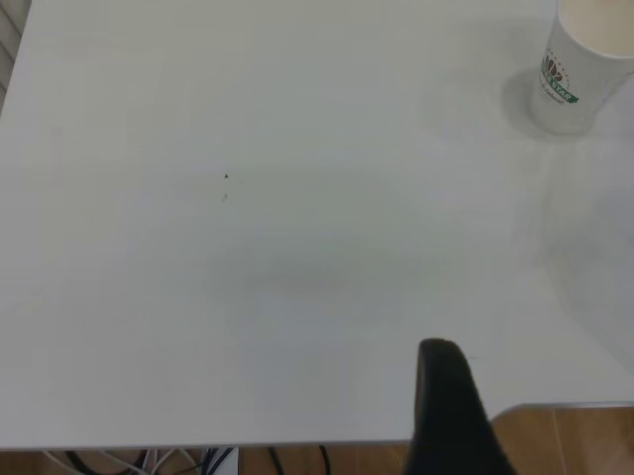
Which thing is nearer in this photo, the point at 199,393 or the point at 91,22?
the point at 199,393

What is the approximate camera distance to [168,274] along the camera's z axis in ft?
1.687

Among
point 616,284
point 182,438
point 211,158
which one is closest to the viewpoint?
point 182,438

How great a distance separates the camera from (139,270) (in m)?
0.516

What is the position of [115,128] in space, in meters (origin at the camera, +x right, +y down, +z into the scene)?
(-0.197, -0.111, 0.579)

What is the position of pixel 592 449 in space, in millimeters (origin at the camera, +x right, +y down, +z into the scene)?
(529, 404, 1205)

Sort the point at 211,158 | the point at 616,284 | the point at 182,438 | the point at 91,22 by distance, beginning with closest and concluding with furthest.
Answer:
the point at 182,438 → the point at 616,284 → the point at 211,158 → the point at 91,22

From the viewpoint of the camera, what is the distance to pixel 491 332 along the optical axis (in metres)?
0.491

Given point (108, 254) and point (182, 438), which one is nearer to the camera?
point (182, 438)

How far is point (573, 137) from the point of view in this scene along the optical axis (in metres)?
0.573

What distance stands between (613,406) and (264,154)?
36.0cm

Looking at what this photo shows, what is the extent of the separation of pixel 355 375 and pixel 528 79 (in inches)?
13.53

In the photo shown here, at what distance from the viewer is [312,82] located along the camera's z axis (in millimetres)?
603

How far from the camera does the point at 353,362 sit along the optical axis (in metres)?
0.482

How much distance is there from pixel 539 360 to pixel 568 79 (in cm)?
23.1

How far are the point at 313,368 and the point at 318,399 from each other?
2.4cm

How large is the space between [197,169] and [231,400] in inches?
8.44

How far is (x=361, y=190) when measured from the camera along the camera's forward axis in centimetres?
54.9

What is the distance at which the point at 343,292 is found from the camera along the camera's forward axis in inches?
19.95

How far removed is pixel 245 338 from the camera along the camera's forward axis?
1.608ft

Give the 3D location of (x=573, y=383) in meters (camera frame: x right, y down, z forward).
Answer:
(0.193, 0.108, 0.474)

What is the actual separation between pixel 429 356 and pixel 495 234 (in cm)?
43.6

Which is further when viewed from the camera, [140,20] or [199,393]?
[140,20]
